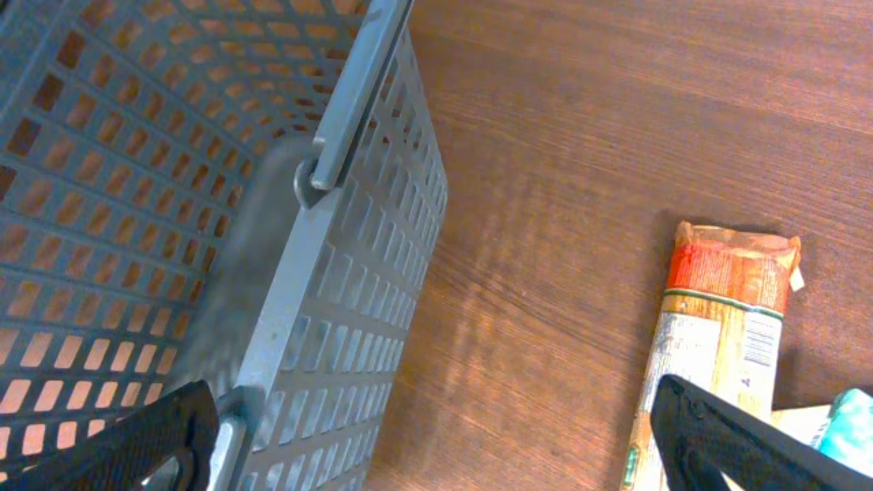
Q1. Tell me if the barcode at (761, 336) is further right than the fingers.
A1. yes

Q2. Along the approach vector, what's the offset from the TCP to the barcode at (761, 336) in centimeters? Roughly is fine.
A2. about 20 centimeters

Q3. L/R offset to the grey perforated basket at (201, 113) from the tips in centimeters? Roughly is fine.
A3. 21 centimeters left

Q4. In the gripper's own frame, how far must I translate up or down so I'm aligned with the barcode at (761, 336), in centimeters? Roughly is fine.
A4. 13 centimeters down

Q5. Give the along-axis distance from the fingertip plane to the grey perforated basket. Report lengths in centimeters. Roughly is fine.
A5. about 34 centimeters

